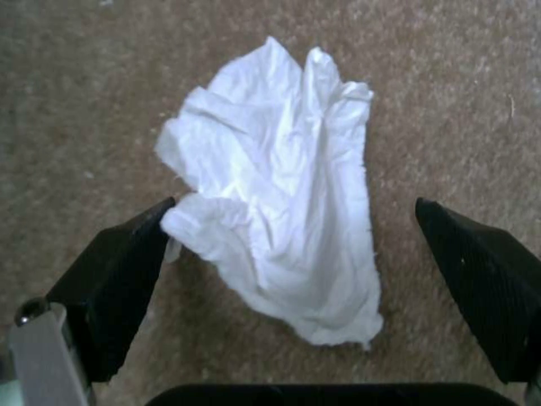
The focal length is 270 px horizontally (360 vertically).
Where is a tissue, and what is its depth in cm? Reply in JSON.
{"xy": [282, 192], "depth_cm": 11.0}
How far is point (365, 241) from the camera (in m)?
0.105
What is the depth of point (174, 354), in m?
0.109
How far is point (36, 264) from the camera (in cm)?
11.0
